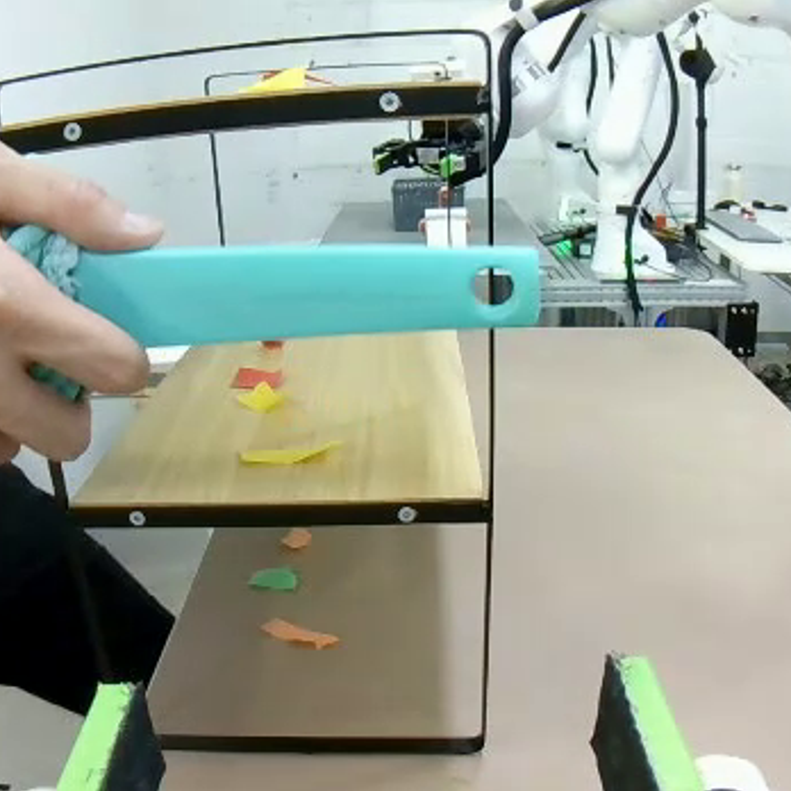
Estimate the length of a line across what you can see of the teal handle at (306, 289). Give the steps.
Actual span ≈ 2.7 cm
Endpoints: (305, 246), (309, 335)
Apparent span = √((309 - 305)² + (335 - 246)²) = 89 px
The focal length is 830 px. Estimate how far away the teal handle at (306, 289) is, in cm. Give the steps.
Distance = focal length × actual span / apparent span = 830 × 2.7 / 89 = 25.2 cm
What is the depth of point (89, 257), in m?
0.24
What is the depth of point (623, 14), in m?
0.94
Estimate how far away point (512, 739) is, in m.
0.43
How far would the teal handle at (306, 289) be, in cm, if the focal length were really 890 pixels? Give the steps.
Distance = focal length × actual span / apparent span = 890 × 2.7 / 89 = 27.0 cm
